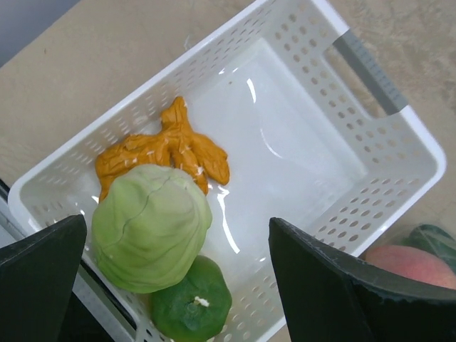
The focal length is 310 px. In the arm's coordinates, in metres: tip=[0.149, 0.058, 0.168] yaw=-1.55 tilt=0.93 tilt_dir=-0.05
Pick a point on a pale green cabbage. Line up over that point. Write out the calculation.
Pale green cabbage: pixel (152, 217)
Spot straight below the gripper: (171, 216)
Gap right in the picture ≈ -0.013 m
Gap up in the picture ≈ -0.001 m
Picture right, in the arm's axes = (cos(yaw), sin(yaw)) = (cos(-1.55), sin(-1.55)) = (0.021, -1.000)
Picture up, in the arm's axes = (-sin(yaw), cos(yaw)) = (1.000, 0.021)
Move = gap right · picture right + gap up · picture up = -0.013 · (0.021, -1.000) + (-0.001) · (1.000, 0.021) = (-0.001, 0.013) m
Goal = tip + move = (0.149, 0.058) + (-0.001, 0.013) = (0.148, 0.071) m
Length of the move = √((-0.001)² + 0.013²) = 0.013 m
Lined up before the move (within 0.02 m)? 0.013 < 0.02, so yes
